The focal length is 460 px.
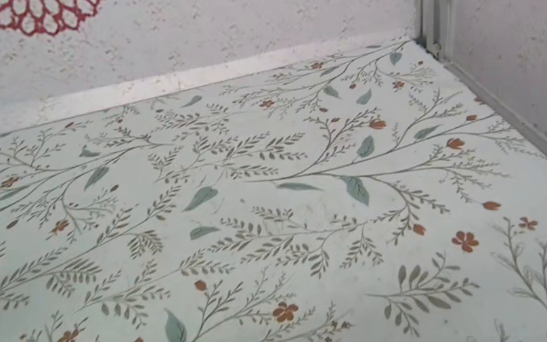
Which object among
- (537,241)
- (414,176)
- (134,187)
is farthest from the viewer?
(134,187)

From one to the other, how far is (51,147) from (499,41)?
49.7cm

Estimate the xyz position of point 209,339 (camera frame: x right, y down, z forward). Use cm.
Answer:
(-3.7, 9.3, 28.7)

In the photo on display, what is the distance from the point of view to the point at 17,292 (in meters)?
0.348

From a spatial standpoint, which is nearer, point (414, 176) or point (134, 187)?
point (414, 176)

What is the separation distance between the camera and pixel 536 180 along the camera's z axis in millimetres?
332

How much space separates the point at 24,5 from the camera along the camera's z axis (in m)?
0.521

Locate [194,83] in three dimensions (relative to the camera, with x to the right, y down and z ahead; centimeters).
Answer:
(-9.9, -10.8, 58.8)

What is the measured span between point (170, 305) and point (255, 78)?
0.983ft

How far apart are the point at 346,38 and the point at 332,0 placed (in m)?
0.055

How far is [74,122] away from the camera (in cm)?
53.1

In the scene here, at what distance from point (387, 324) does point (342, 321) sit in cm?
2.6

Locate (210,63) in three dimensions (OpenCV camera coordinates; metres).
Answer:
(-0.079, -0.133, 0.592)

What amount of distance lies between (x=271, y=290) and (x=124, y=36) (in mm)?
384

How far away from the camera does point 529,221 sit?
0.997 feet

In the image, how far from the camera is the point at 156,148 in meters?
0.462

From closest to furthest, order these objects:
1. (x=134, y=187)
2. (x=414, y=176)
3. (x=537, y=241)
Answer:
(x=537, y=241) < (x=414, y=176) < (x=134, y=187)

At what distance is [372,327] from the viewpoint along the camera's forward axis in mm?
271

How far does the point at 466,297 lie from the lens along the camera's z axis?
0.896ft

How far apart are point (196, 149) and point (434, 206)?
0.231 metres

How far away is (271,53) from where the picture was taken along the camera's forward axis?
1.950 feet

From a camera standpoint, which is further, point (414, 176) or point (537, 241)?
point (414, 176)
